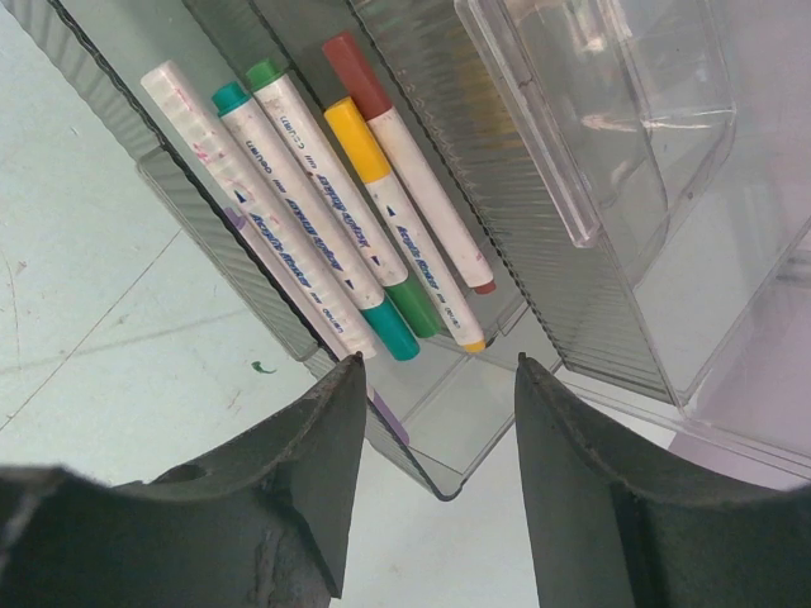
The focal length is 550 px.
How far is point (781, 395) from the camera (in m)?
0.53
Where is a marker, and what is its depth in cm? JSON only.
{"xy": [341, 51], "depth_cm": 19.2}
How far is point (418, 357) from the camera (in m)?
0.25
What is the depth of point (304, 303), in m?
0.20
